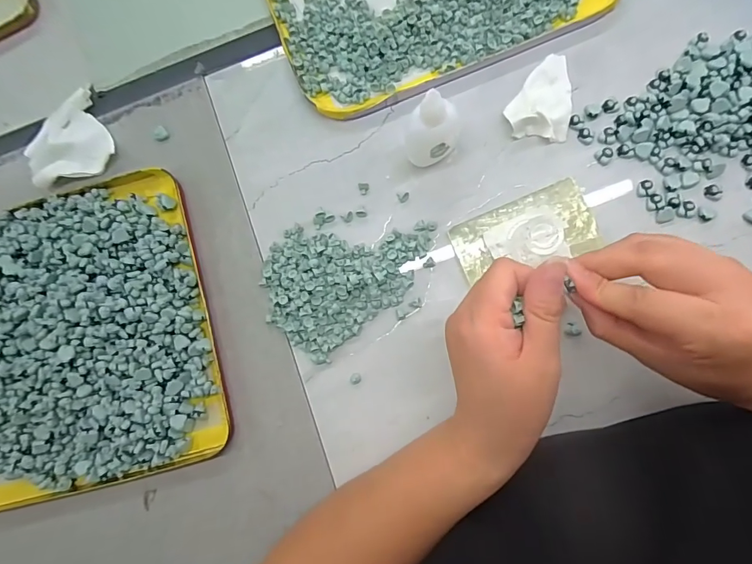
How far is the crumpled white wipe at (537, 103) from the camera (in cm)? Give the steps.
Endpoints: (551, 54), (551, 142)
True span ≈ 6.8 cm
Span in pixels = 142 − 54 = 88 px
Focal length ≈ 430 px
Distance = focal length × true span / span in pixels = 430 × 6.8 / 88 = 33.2 cm
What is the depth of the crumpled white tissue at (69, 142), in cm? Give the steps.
Endpoints: (30, 168), (110, 133)
True span ≈ 7.5 cm
Span in pixels = √((110 − 30)² + (168 − 133)²) = 87 px
Distance = focal length × true span / span in pixels = 430 × 7.5 / 87 = 37.1 cm
